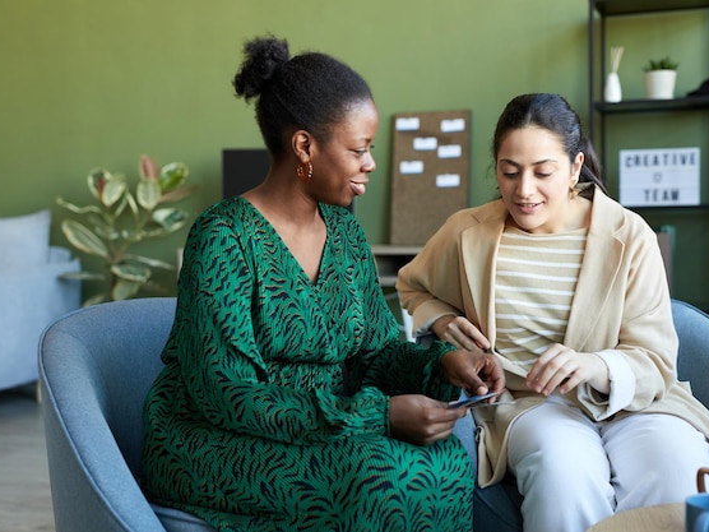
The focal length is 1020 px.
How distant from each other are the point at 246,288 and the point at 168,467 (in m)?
0.34

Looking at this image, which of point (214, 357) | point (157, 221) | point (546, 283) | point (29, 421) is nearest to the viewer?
point (214, 357)

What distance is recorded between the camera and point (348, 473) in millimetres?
1603

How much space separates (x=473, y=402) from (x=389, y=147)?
3.85m

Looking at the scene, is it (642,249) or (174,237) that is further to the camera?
(174,237)

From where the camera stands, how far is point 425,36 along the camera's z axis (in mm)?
5285

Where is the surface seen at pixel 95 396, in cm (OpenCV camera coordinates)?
(-46, 23, 178)

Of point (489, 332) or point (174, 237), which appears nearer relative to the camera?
point (489, 332)

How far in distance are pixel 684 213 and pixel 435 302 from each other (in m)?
3.09

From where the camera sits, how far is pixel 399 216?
17.5ft

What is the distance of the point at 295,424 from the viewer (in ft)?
5.41

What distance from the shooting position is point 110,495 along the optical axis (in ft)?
5.24

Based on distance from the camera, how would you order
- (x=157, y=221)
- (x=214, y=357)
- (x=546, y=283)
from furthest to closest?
(x=157, y=221) → (x=546, y=283) → (x=214, y=357)

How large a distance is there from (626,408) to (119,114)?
4651mm

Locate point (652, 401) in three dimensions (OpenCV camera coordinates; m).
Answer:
(0.55, 0.25, 1.87)

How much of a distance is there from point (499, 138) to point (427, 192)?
128 inches

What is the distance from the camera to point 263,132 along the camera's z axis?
192 cm

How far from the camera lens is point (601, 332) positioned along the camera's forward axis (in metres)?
1.92

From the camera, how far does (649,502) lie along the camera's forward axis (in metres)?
1.70

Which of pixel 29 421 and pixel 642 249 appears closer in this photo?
pixel 642 249

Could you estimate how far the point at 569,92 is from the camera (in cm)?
507

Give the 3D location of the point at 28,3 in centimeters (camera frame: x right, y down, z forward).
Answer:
(-197, -159, 612)

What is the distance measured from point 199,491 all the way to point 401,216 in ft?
12.2
